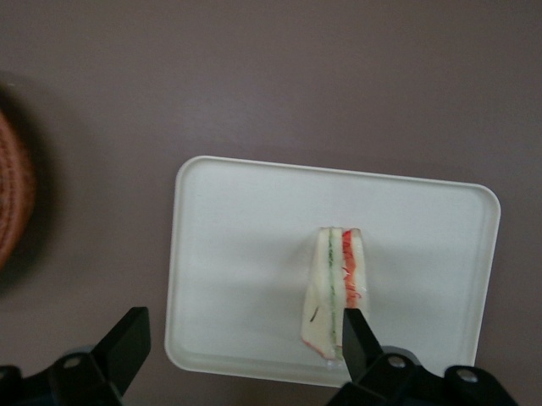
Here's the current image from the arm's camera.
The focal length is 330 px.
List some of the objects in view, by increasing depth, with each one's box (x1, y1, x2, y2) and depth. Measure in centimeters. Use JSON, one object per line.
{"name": "brown woven basket", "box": [0, 111, 36, 270], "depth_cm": 33.6}
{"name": "sandwich", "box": [301, 228, 368, 360], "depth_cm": 35.4}
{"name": "white rectangular tray", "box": [165, 156, 501, 387], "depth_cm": 39.6}

